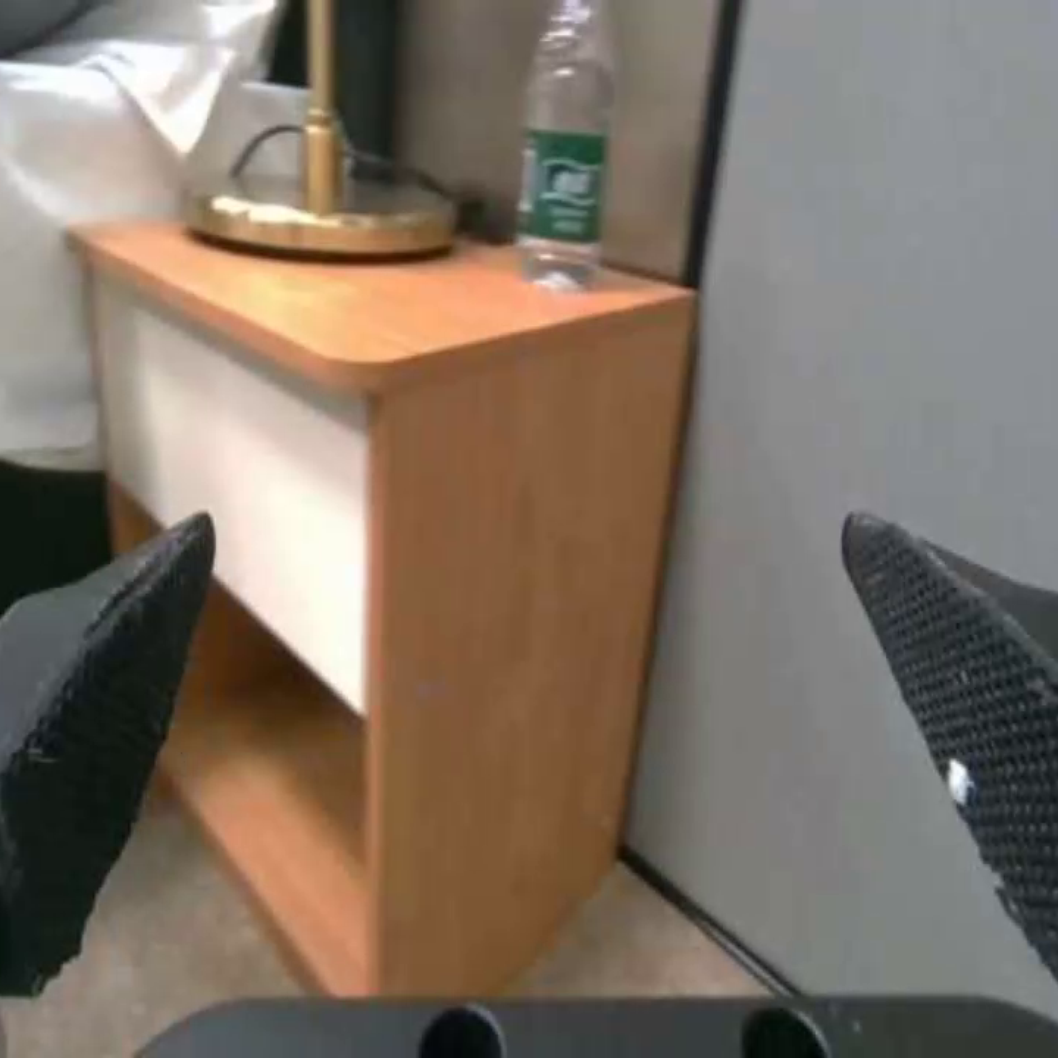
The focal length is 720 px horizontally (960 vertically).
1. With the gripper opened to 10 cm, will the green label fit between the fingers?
Yes.
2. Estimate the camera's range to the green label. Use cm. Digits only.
49.7
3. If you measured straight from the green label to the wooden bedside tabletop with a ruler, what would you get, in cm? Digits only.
15.4
